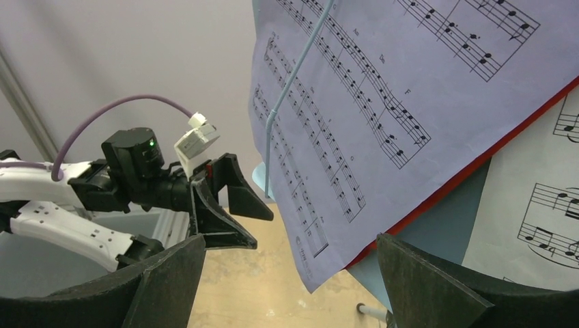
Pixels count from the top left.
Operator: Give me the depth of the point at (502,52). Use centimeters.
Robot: 10.1 centimeters.
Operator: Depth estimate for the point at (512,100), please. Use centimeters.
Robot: 10.0 centimeters.
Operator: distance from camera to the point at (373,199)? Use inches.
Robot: 6.2 inches.
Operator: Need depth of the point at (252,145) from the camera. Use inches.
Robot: 30.8 inches.
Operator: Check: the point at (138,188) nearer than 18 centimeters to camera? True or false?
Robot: False.
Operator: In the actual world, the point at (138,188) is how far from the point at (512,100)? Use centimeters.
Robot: 44.5 centimeters.
